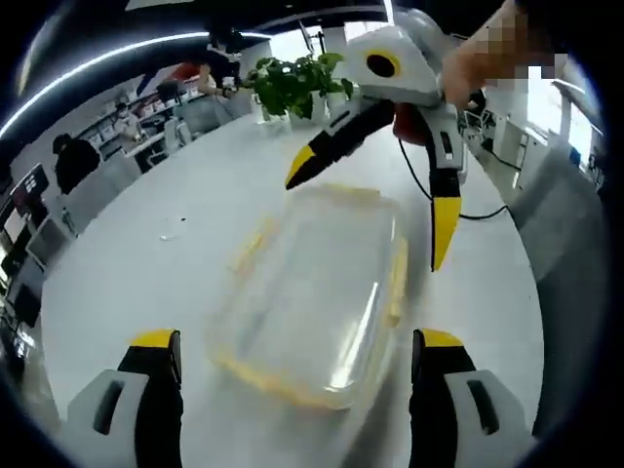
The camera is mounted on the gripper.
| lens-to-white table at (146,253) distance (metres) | 0.281 |
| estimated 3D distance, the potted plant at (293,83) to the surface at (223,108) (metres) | 0.940 |
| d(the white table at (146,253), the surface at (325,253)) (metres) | 0.303 |
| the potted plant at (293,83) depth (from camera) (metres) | 0.525 |
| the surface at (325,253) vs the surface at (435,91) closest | surface at (435,91) |
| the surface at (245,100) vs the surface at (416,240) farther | surface at (245,100) |
